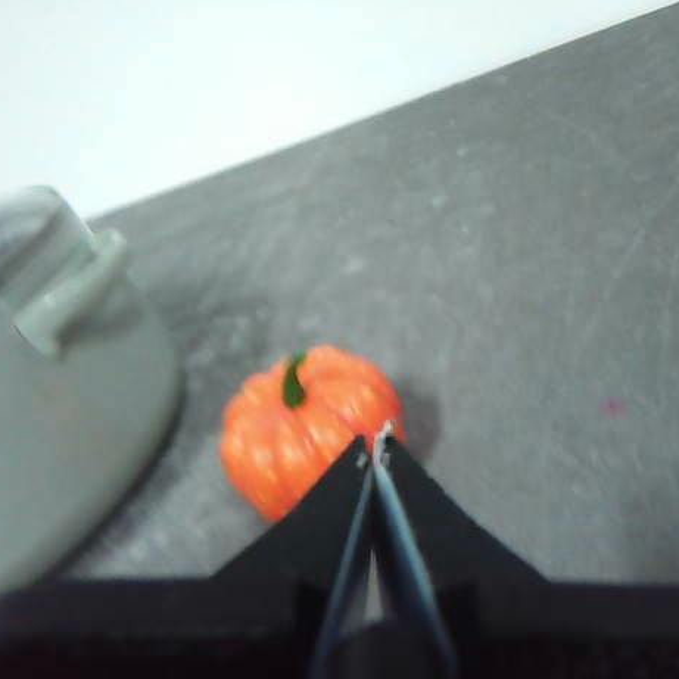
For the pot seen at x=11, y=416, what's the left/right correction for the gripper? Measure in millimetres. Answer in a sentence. Taken left-right from the claw, the pot seen at x=11, y=416 is located 161 mm to the left.
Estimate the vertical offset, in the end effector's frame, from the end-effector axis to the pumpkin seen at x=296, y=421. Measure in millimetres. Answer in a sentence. The gripper's vertical error to the pumpkin seen at x=296, y=421, expressed in its own frame, is 68 mm down.
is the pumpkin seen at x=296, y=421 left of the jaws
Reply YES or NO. YES
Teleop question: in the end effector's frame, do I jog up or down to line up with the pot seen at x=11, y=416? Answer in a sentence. To aim directly at the pot seen at x=11, y=416, the end effector must shift, in its own frame, down.
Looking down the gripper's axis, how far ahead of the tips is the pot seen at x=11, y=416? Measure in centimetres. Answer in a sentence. Along the gripper's pointing direction, the pot seen at x=11, y=416 lies ahead of the fingertips by 14.7 cm.
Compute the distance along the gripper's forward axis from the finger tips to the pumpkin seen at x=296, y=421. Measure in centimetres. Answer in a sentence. The approach depth from the fingertips to the pumpkin seen at x=296, y=421 is about 13.2 cm.
